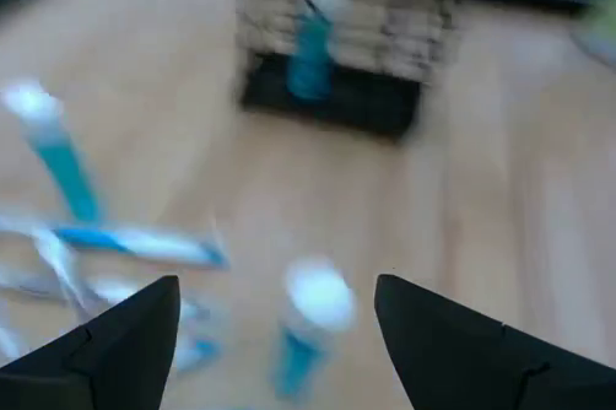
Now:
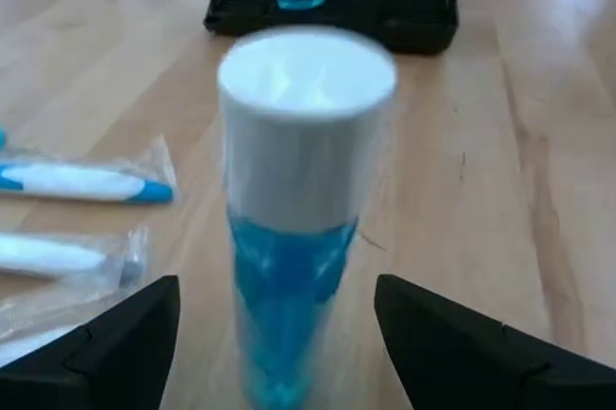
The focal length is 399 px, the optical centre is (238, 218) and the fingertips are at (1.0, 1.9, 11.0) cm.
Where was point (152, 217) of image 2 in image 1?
[212, 276]
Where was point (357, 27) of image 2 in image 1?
[346, 120]
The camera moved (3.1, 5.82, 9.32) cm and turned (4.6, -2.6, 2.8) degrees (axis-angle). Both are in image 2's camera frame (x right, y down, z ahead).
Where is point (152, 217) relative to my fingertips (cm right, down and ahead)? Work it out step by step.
In image 1: (212, 276)
Lens distortion: small
With the camera's turn undone = (212, 276) rotated by (-4.6, 2.6, -2.8) degrees = (234, 310)
Disparity in y = 310 - 217 = 93 px
Pixels from centre = 310 - 218 = 92 px
Depth = (focal length · move down - pixels from centre · move ahead) / disparity = (399 · 5.82 - 92 · 9.32) / 93 = (2322.18 - 857.44) / 93 = 1464.74 / 93 = 15.7 cm
Right of the camera = (x - centre x) · depth / focal length = (152 - 238) · 15.7 / 399 = -3.4 cm
Down from the camera = (y - centre y) · depth / focal length = (217 - 218) · 15.7 / 399 = 0.0 cm
From the fingertips = (right, down, depth) - fingertips = (-3.4, 0.0, 15.7) - (1.0, 1.9, 11.0) = (-4.4, -1.9, 4.7) cm
If I closed now, would that point be between the fingertips? no
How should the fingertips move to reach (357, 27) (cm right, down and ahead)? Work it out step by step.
In image 1: (346, 120)
Lens distortion: small
With the camera's turn undone = (346, 120) rotated by (-4.6, 2.6, -2.8) degrees = (360, 147)
Disparity in y = 147 - 27 = 120 px
Pixels from centre = 147 - 218 = -71 px
Depth = (focal length · move down - pixels from centre · move ahead) / disparity = (399 · 5.82 - (-71) · 9.32) / 120 = (2322.18 - (-661.72)) / 120 = 2983.9 / 120 = 24.9 cm
Right of the camera ≈ 7.5 cm
Down from the camera ≈ -12.0 cm
From the fingertips = (right, down, depth) - fingertips = (7.5, -12.0, 24.9) - (1.0, 1.9, 11.0) = (6.5, -13.9, 13.9) cm
If I closed now, would that point be between the fingertips? no
